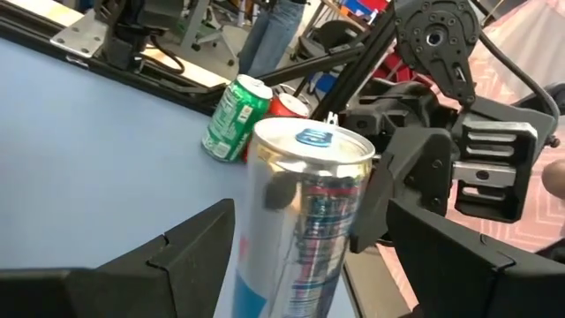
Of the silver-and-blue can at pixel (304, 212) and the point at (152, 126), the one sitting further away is the point at (152, 126).
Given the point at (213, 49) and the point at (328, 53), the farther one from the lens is the point at (213, 49).
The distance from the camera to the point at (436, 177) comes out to 170 millimetres.
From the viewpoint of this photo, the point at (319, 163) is 96 millimetres away.
